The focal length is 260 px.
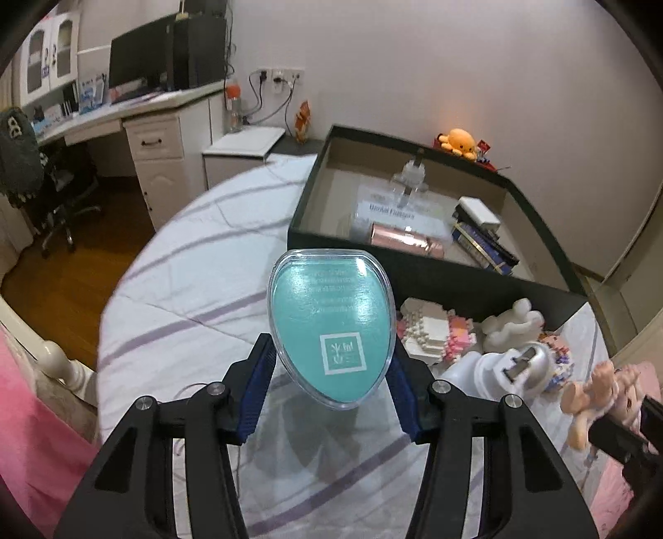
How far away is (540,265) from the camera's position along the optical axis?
0.735 feet

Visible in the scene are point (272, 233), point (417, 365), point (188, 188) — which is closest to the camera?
point (417, 365)

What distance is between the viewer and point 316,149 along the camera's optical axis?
113.3 centimetres

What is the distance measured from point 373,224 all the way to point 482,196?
0.263m

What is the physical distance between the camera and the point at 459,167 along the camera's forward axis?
30.2cm

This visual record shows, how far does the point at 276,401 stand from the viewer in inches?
4.92

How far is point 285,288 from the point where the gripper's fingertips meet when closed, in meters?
0.044

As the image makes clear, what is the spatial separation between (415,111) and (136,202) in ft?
5.889

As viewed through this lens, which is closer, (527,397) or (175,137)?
(527,397)

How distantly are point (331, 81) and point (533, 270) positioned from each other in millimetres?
1240

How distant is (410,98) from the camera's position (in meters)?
1.018

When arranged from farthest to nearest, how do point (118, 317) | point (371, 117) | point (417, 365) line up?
point (371, 117), point (118, 317), point (417, 365)

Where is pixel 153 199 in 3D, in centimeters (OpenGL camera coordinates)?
(-80.6, 34.7, -96.8)

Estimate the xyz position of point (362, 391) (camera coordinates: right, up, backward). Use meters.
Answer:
(0.013, -0.043, -0.085)

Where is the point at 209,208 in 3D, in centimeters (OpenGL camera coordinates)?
(-11.5, 6.3, -22.8)

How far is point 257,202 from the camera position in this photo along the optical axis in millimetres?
243

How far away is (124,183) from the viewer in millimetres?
1467

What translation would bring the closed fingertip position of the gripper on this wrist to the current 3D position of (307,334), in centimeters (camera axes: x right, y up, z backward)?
(-0.6, 1.2, 3.7)

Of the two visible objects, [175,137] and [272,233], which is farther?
[175,137]

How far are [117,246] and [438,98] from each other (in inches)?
74.60

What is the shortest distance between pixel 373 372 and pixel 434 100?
1.406m

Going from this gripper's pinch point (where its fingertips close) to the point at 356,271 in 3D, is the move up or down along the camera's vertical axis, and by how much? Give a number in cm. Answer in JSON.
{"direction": "up", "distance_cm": 3.6}

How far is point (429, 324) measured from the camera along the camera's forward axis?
14.7 cm

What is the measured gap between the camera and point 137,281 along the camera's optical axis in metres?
0.160

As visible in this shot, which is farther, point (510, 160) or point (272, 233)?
point (510, 160)

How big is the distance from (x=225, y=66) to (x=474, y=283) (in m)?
1.417

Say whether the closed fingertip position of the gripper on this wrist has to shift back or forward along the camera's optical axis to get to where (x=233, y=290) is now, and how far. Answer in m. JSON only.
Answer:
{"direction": "forward", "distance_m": 0.038}
